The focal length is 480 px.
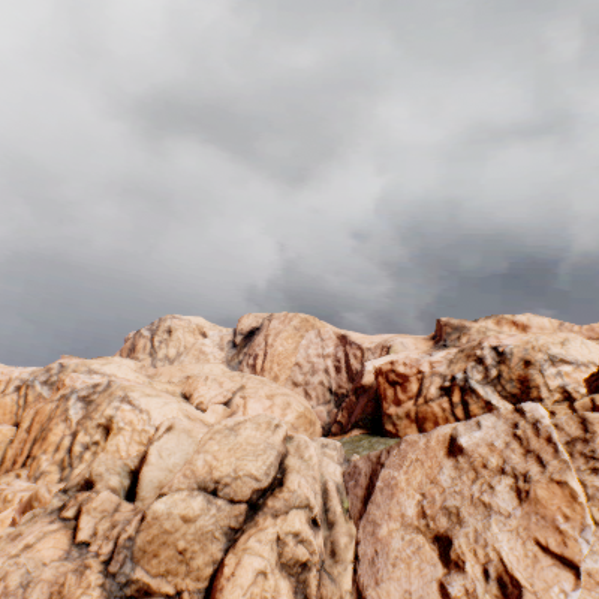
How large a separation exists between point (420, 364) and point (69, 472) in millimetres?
47283

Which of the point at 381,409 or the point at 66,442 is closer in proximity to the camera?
the point at 66,442

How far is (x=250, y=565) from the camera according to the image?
976 centimetres

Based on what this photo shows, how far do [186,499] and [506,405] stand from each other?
57553 mm

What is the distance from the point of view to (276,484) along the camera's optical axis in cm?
1151

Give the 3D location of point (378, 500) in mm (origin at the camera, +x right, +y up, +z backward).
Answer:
(2003, -5114, -12161)

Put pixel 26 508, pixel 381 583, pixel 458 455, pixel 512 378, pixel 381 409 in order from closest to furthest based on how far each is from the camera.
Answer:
pixel 381 583
pixel 458 455
pixel 26 508
pixel 512 378
pixel 381 409

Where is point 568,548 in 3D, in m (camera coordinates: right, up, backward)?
(5.37, -4.99, -9.53)

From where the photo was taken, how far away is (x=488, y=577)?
991 centimetres

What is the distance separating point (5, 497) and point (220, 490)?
40.3 m

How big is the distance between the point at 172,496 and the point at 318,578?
150 inches

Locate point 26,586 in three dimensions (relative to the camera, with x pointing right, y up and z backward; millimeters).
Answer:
(-6055, -6395, -10919)

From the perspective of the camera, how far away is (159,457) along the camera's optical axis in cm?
1435

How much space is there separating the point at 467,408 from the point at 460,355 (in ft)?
29.5

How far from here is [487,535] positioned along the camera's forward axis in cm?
1027

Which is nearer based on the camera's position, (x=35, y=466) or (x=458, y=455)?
(x=458, y=455)

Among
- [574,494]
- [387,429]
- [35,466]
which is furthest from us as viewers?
[387,429]

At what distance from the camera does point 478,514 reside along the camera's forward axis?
10.8m

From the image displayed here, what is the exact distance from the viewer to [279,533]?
1024 cm

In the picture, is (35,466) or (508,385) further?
(508,385)

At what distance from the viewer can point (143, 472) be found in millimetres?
14069

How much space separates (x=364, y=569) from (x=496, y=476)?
374 cm

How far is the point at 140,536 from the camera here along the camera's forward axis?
11205 mm
